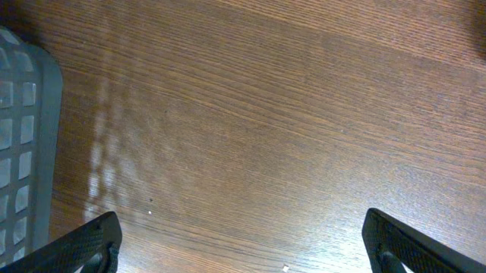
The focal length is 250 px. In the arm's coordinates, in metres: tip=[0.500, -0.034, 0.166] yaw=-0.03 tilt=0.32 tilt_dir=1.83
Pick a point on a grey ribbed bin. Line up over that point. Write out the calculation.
Grey ribbed bin: at (31, 79)
Where the gripper would land: (257, 144)
Gap right in the picture ≈ -0.208 m
Gap up in the picture ≈ 0.064 m
Picture right, in the arm's axes = (cos(yaw), sin(yaw)) = (cos(-0.03), sin(-0.03)) = (1.000, -0.030)
Picture up, in the arm's axes = (-sin(yaw), cos(yaw)) = (0.030, 1.000)
Move = gap right × picture right + gap up × picture up = -0.208 × (1.000, -0.030) + 0.064 × (0.030, 1.000) = (-0.206, 0.070) m
Target = tip + move = (0.500, -0.034) + (-0.206, 0.070) = (0.294, 0.036) m
Length of the move = √((-0.206)² + 0.070²) = 0.218 m
Lined up before moving (within 0.02 m)? 0.218 ≥ 0.02, so no
